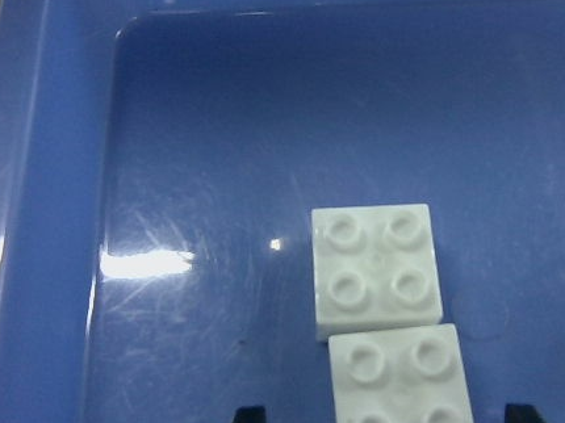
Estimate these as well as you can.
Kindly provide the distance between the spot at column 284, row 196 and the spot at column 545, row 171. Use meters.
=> 0.083
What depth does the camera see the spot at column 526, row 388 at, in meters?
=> 0.161
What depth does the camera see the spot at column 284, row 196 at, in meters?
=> 0.190
